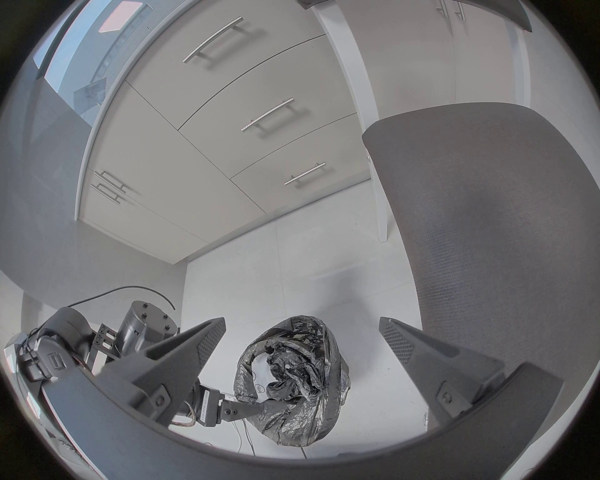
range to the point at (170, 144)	34.5 cm
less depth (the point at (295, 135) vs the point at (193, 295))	The point at (295, 135)
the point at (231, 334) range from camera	62.9 cm
